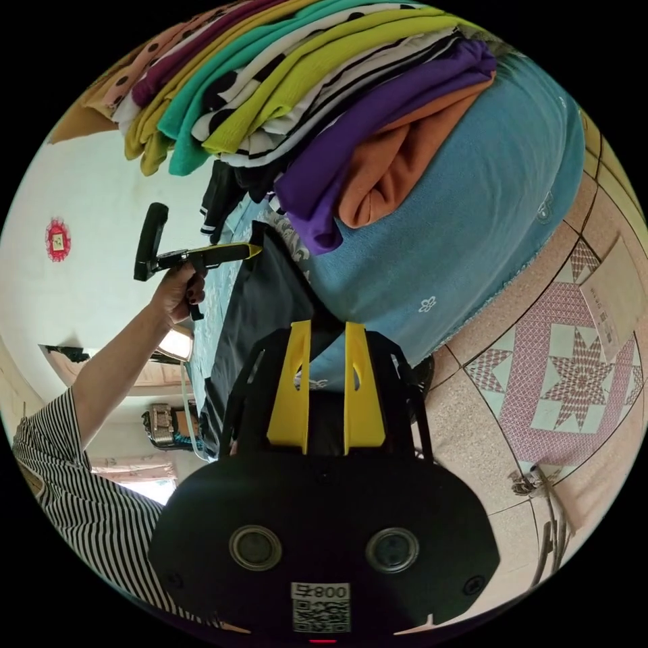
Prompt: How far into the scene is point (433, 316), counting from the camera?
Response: 24.2 cm.

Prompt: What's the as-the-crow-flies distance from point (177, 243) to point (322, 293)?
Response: 125.3 cm.

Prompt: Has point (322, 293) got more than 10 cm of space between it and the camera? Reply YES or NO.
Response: YES.

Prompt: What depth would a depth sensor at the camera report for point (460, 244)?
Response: 16.6 cm.

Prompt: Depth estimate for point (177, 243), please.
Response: 90.8 cm.

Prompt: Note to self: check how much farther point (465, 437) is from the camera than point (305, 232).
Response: 41.5 cm.

